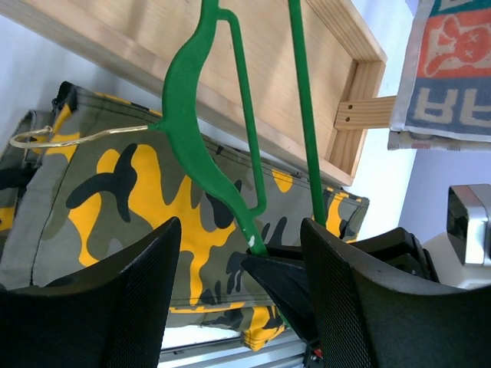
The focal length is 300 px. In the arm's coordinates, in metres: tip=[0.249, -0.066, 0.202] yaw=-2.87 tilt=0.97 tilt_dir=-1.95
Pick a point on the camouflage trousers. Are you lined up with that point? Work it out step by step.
Camouflage trousers: at (96, 195)
Where the gripper would land if lowered straight down: (123, 185)
Gap right in the image ≈ -0.022 m
Gap up in the image ≈ -0.007 m
Image right, in the arm's axes = (cos(yaw), sin(yaw)) = (cos(-2.87), sin(-2.87)) = (-0.963, -0.268)
Image up, in the arm's axes = (-sin(yaw), cos(yaw)) = (0.268, -0.963)
Move = gap right * image right + gap up * image up = -0.022 * (-0.963, -0.268) + (-0.007) * (0.268, -0.963) = (0.019, 0.013) m
New position = tip + move = (0.249, -0.066) + (0.019, 0.013) = (0.268, -0.053) m
Distance to move = sqrt(0.019^2 + 0.013^2) = 0.023 m
Lined up (within 0.02 m)? 0.023 >= 0.02, so no
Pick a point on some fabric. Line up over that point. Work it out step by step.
Fabric: at (442, 106)
Where the gripper would land if lowered straight down: (123, 185)
Gap right in the image ≈ 0.259 m
Gap up in the image ≈ 0.072 m
Image right, in the arm's axes = (cos(yaw), sin(yaw)) = (cos(-2.87), sin(-2.87)) = (-0.963, -0.268)
Image up, in the arm's axes = (-sin(yaw), cos(yaw)) = (0.268, -0.963)
Move = gap right * image right + gap up * image up = 0.259 * (-0.963, -0.268) + 0.072 * (0.268, -0.963) = (-0.230, -0.139) m
New position = tip + move = (0.249, -0.066) + (-0.230, -0.139) = (0.019, -0.205) m
Distance to move = sqrt((-0.230)^2 + (-0.139)^2) = 0.269 m
Lined up already (within 0.02 m)? 0.269 >= 0.02, so no
